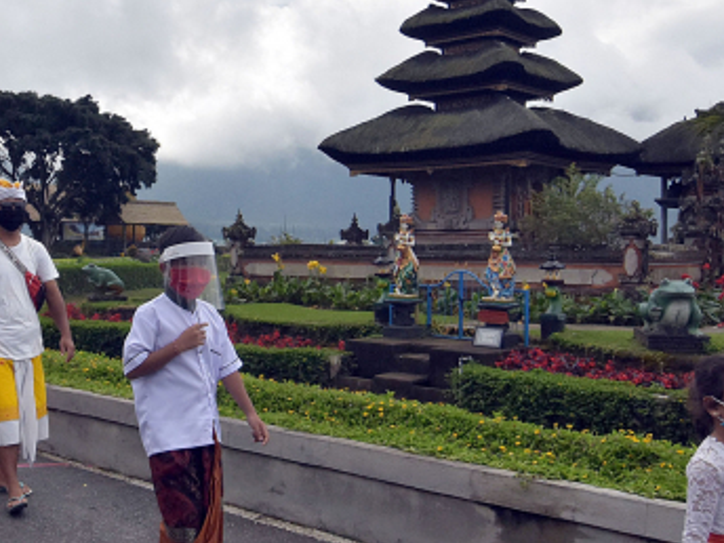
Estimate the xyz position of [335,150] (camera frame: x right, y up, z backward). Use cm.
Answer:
(-91, 422, -3212)

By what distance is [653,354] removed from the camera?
10075 millimetres

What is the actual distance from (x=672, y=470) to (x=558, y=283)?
16.6 meters

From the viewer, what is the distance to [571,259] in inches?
883

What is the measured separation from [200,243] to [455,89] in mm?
29061

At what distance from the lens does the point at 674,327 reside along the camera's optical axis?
10.3 meters

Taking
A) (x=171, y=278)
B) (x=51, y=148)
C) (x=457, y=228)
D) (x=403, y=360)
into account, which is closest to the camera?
(x=171, y=278)

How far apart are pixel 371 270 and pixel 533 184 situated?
7.79 m

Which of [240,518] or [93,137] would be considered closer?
[240,518]

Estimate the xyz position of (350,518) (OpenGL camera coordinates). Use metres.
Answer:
(-0.07, -1.65, -5.95)

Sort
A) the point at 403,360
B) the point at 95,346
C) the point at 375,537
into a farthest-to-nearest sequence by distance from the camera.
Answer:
1. the point at 95,346
2. the point at 403,360
3. the point at 375,537

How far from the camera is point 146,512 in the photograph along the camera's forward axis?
6.46m

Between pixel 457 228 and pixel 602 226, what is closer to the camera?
pixel 602 226

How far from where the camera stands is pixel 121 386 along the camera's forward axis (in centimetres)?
846

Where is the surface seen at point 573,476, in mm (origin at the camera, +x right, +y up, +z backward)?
(1255, -1219, -5329)

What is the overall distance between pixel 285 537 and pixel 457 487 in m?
1.32

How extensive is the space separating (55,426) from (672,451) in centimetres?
538

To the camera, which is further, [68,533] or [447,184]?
[447,184]

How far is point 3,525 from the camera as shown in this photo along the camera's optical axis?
6.09 metres

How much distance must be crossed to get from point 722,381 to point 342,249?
24980 millimetres

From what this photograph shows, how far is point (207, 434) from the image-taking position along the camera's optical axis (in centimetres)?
437

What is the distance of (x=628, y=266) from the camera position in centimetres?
1756

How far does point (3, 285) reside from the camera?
6386 mm
